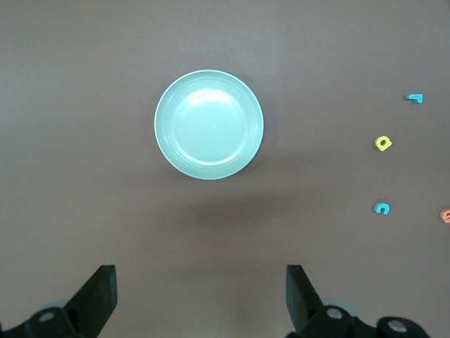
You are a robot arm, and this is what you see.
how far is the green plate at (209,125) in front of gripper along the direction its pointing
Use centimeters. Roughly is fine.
38
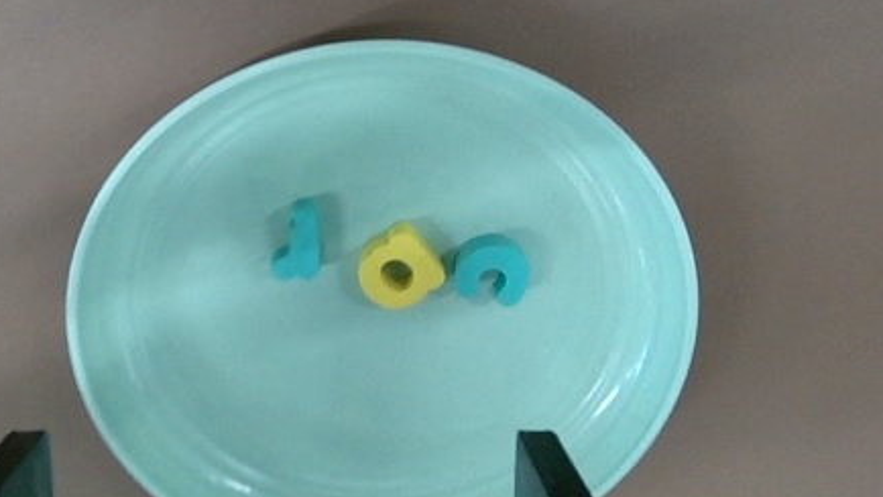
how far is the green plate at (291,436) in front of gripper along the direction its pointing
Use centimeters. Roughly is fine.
11
